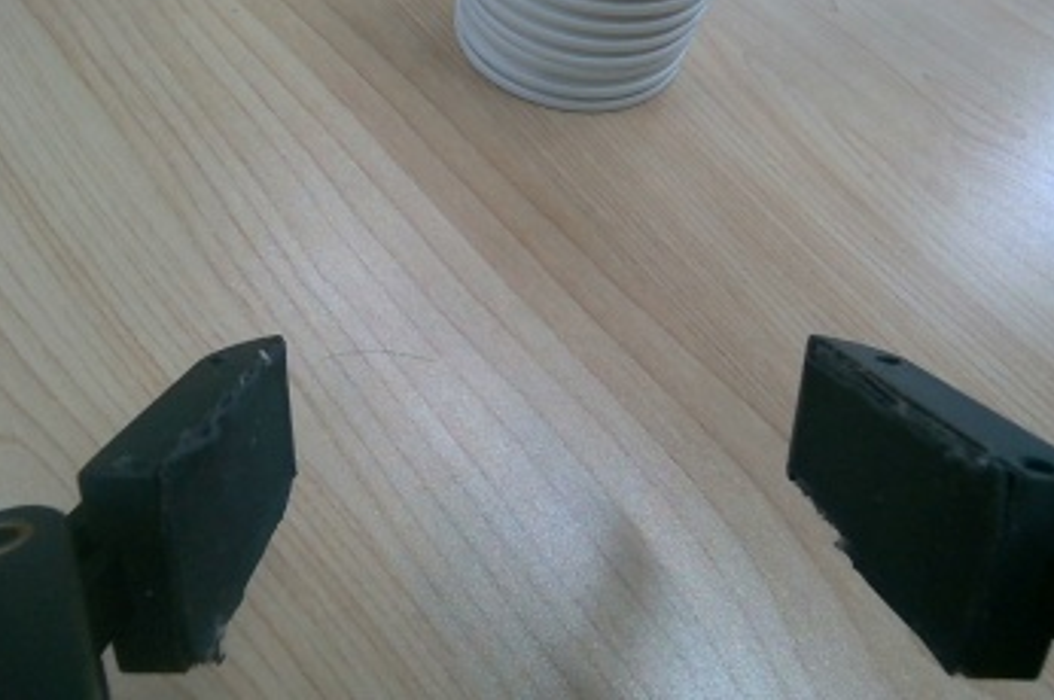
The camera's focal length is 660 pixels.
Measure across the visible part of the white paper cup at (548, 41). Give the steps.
True size ~ 6.6 cm
Edges: (461, 41), (689, 41)
Size in pixels = 689 - 461 = 228 px
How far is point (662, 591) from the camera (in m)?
0.13
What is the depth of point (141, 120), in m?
0.17
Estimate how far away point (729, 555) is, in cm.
13.5
